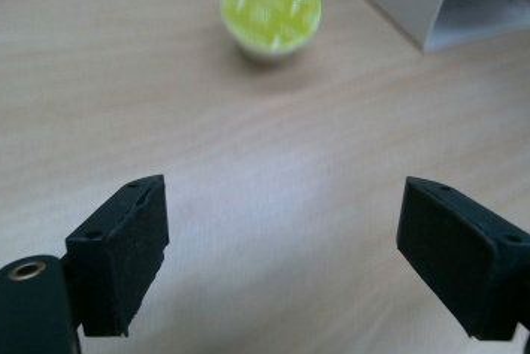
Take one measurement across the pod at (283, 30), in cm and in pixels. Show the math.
Actual size ≈ 4.5 cm
Opposite edges: (227, 30), (315, 30)
Apparent size = 315 − 227 = 88 px
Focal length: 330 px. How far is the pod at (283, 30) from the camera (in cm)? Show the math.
Depth = focal length × actual size ÷ apparent size = 330 × 4.5 ÷ 88 = 16.9 cm
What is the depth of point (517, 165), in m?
0.171
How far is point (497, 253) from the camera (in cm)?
6.3
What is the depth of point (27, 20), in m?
0.195
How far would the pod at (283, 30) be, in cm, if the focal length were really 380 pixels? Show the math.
Depth = focal length × actual size ÷ apparent size = 380 × 4.5 ÷ 88 = 19.4 cm
